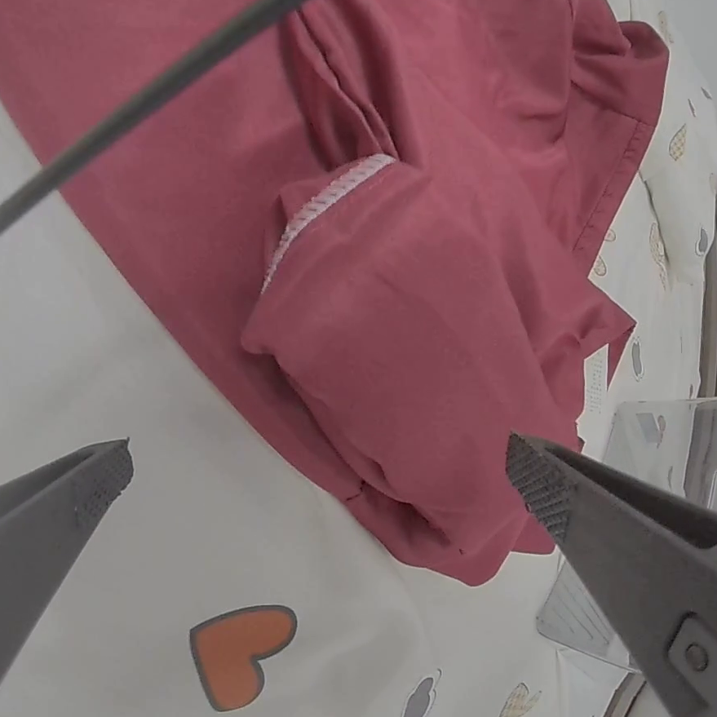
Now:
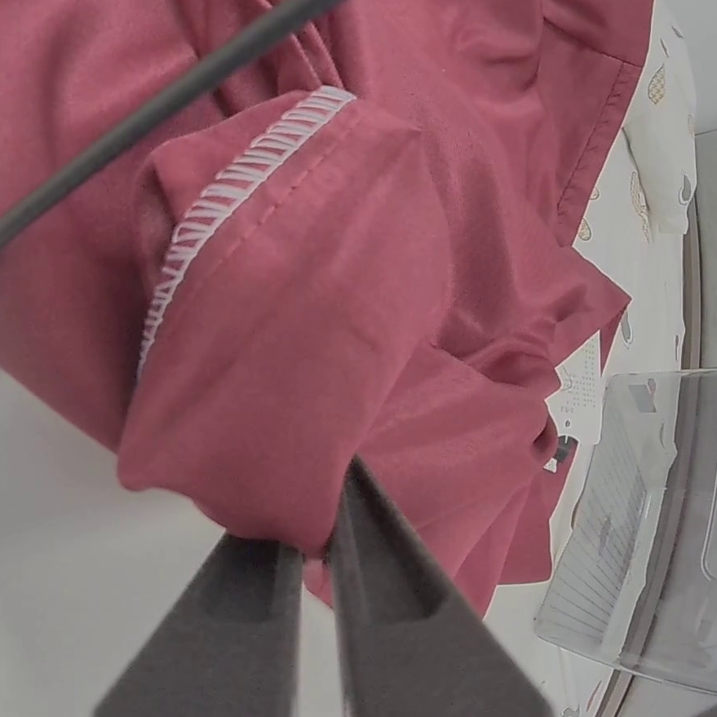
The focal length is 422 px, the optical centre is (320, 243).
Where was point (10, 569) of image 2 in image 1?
[158, 443]
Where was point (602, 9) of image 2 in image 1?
[622, 76]
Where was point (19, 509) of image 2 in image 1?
[178, 394]
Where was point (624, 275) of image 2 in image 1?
[638, 314]
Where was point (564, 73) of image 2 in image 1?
[588, 129]
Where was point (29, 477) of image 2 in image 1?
[190, 370]
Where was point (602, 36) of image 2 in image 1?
[621, 99]
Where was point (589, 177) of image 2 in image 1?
[605, 219]
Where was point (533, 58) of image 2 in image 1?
[561, 115]
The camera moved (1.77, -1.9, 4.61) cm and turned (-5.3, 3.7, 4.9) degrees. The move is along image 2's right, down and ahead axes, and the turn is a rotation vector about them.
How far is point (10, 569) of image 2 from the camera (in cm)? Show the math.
In image 1: (158, 443)
Lens distortion: too large to triangulate
Depth ≈ 6.2 cm
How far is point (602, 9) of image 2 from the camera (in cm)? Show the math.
In image 1: (622, 76)
Lens distortion: too large to triangulate
Depth ≈ 20.9 cm
